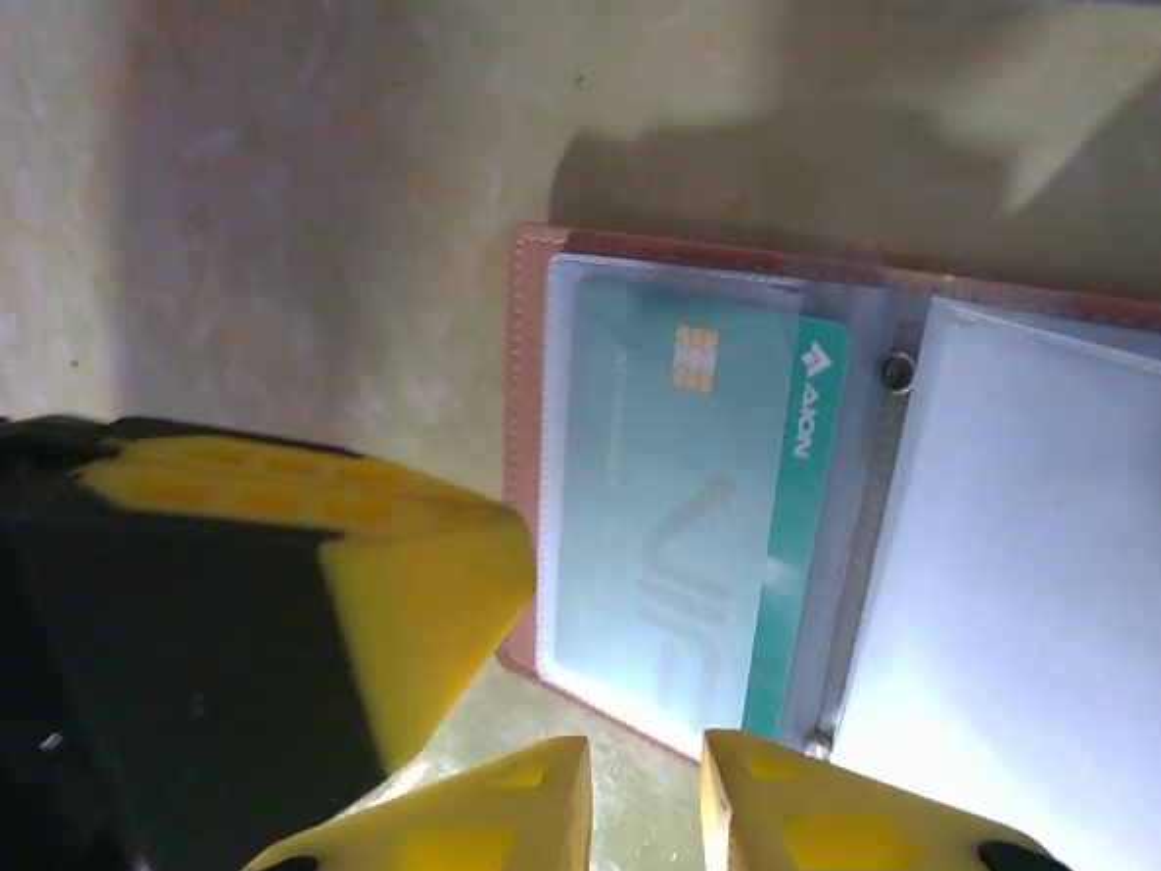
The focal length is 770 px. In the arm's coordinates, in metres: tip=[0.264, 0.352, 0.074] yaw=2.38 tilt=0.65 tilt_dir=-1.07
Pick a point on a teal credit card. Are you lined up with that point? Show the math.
Teal credit card: pixel (701, 400)
Where the gripper would land if lowered straight down: (814, 617)
Offset right in the image: about -0.020 m
Offset up in the image: about 0.037 m
Image right, in the arm's axes = (cos(yaw), sin(yaw)) = (cos(2.38), sin(2.38)) = (-0.724, 0.690)
Image up, in the arm's axes = (-sin(yaw), cos(yaw)) = (-0.690, -0.724)
Move = offset right * image right + offset up * image up = -0.020 * (-0.724, 0.690) + 0.037 * (-0.690, -0.724) = (-0.011, -0.041) m
New position = tip + move = (0.264, 0.352) + (-0.011, -0.041) = (0.253, 0.311) m
Distance to move = sqrt((-0.011)^2 + (-0.041)^2) = 0.042 m
Lined up (within 0.02 m)? 0.042 >= 0.02, so no
